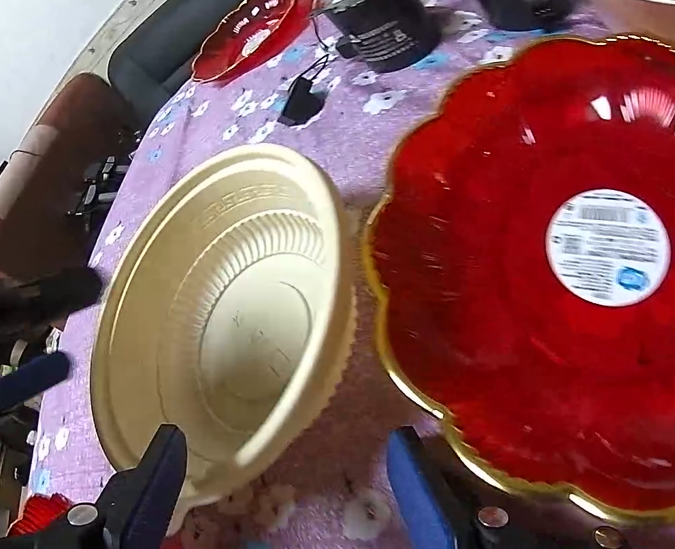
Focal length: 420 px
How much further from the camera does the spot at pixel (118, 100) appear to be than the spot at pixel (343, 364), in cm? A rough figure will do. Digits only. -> 121
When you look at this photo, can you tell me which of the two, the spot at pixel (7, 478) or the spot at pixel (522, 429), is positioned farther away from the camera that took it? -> spot at pixel (7, 478)
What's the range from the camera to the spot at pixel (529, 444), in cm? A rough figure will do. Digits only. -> 9
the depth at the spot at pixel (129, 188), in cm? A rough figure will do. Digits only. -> 43
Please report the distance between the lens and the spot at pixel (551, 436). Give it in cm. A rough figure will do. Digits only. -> 9
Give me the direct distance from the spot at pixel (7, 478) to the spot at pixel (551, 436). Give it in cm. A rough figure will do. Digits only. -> 325
